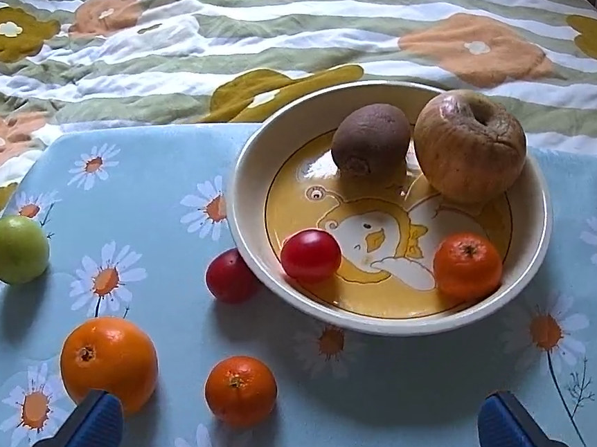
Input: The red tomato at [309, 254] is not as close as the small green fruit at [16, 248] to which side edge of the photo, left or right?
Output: left
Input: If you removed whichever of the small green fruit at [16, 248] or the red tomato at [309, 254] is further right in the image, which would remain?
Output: the small green fruit
